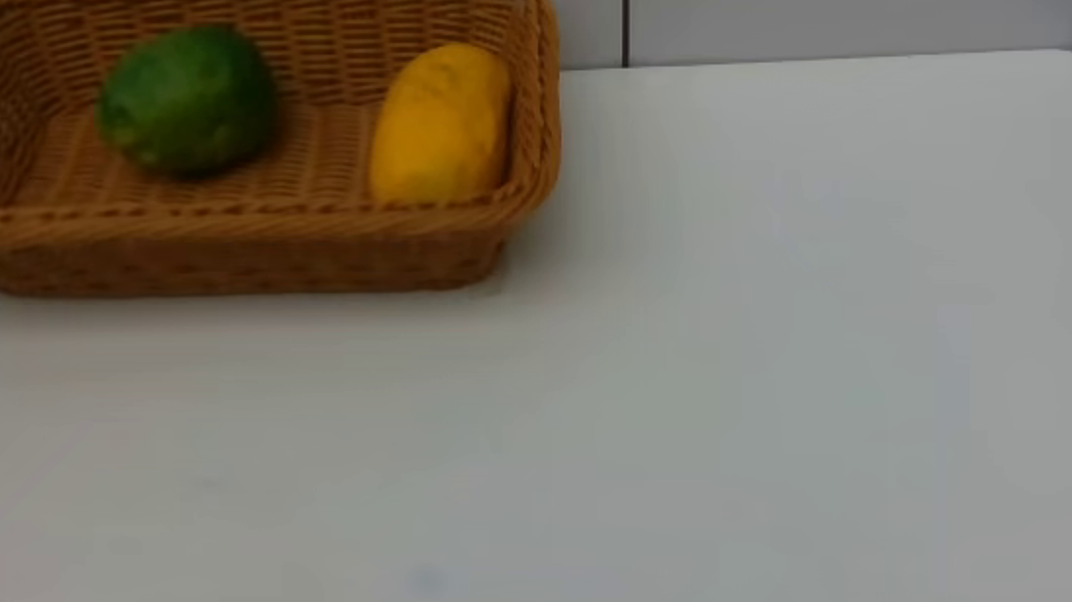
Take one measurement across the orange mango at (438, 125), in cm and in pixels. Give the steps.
Real size ≈ 6.0 cm
Opposite edges: (376, 125), (511, 125)
Size in pixels = 511 - 376 = 135 px
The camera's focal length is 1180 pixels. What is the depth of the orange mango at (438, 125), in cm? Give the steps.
Distance from the camera = focal length * real size / size in pixels = 1180 * 6.0 / 135 = 52.4 cm
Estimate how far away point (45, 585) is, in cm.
43.1
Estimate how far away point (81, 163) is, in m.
0.59
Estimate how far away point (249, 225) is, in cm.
47.1
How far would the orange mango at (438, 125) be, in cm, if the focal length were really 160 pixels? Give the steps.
Distance from the camera = focal length * real size / size in pixels = 160 * 6.0 / 135 = 7.1 cm
